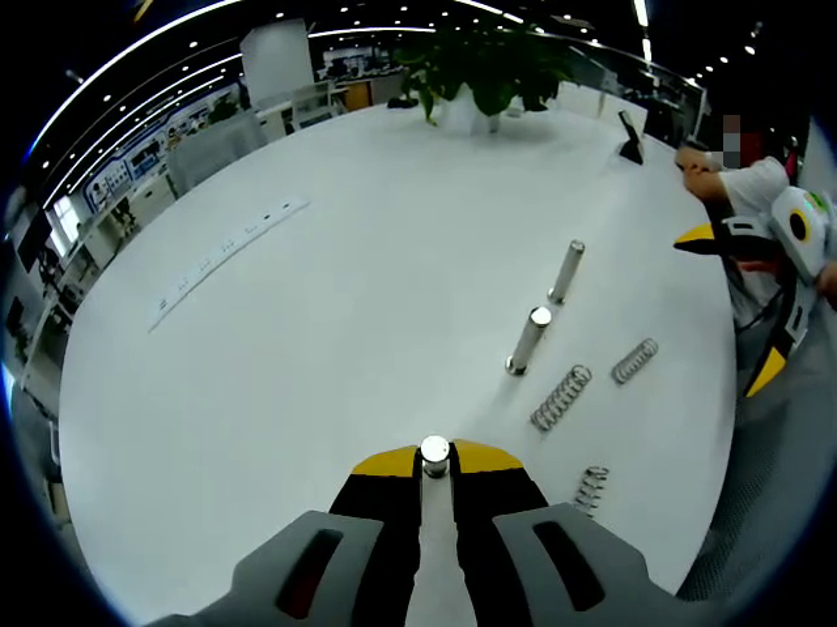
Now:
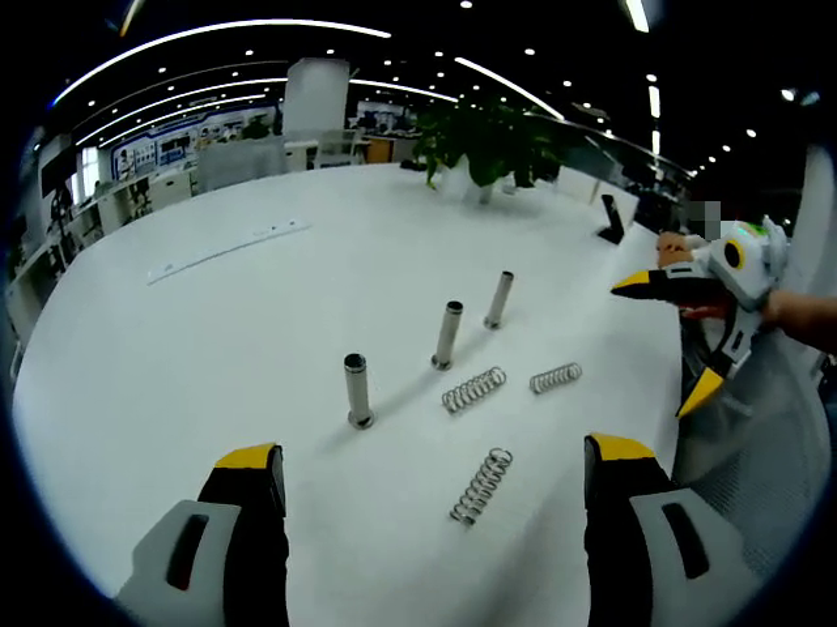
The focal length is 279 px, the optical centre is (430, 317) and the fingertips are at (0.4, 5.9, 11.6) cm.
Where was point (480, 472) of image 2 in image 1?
[579, 491]
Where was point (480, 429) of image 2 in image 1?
[573, 441]
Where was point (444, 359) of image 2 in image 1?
[520, 365]
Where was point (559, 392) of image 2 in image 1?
[639, 377]
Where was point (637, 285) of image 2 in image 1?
[701, 240]
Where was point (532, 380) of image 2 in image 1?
[614, 370]
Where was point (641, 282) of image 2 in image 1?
[705, 238]
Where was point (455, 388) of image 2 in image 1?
[543, 402]
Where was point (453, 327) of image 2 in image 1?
[534, 335]
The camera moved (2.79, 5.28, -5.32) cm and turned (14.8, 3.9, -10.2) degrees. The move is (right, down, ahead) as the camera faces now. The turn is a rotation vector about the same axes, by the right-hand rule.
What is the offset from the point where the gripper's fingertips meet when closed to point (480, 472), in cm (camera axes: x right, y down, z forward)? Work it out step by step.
In image 1: (579, 491)
Lens distortion: too large to triangulate
Depth ≈ 15.4 cm
Right of the camera ≈ 3.2 cm
Down from the camera ≈ 9.7 cm
Offset = (right, down, depth) - fingertips = (3.2, 9.7, 15.4) - (0.4, 5.9, 11.6) = (2.8, 3.8, 3.8) cm
Between the fingers? no
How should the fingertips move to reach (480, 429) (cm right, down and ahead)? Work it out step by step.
In image 1: (573, 441)
Lens distortion: too large to triangulate
Depth ≈ 18.2 cm
Right of the camera ≈ 3.5 cm
Down from the camera ≈ 7.8 cm
Offset = (right, down, depth) - fingertips = (3.5, 7.8, 18.2) - (0.4, 5.9, 11.6) = (3.1, 1.9, 6.6) cm
Between the fingers? no
